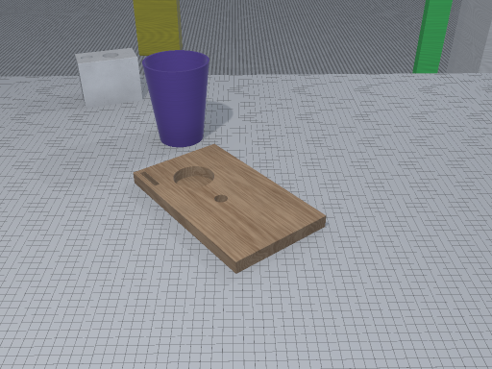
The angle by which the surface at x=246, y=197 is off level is 0 deg.
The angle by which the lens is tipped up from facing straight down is 57 deg.
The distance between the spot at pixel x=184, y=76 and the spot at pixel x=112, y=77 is 21 cm.
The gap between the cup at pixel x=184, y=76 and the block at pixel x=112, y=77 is 11 cm.
